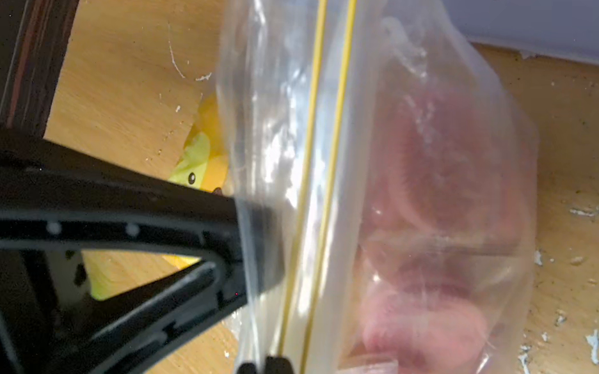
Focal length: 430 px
The distance between the lens and point (180, 9) is 39.7 cm.
The camera's distance to point (539, 365) is greater than its distance to point (144, 189) by 11.3 cm.
From where the picture was taken, point (227, 206) is about 10.2 cm away.
In camera coordinates, point (85, 241) has a depth of 9.3 cm.
A straight line from point (144, 189) to point (180, 9) would be 35.0 cm long.
In camera coordinates, point (24, 18) has a depth of 56.8 cm.
